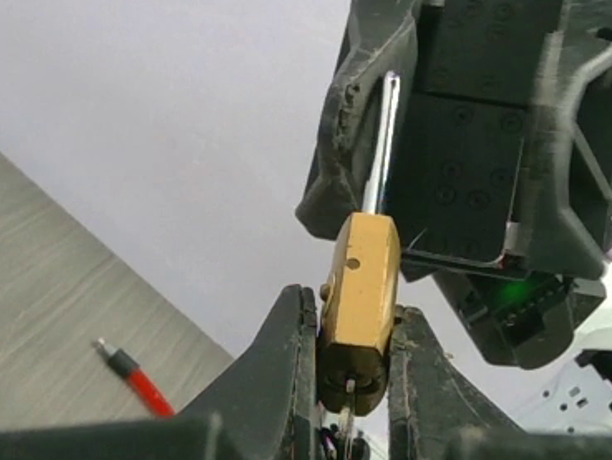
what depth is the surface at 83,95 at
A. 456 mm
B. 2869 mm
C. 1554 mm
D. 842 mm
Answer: D
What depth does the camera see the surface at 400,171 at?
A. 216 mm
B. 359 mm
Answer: A
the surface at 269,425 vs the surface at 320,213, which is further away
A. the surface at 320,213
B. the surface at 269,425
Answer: A
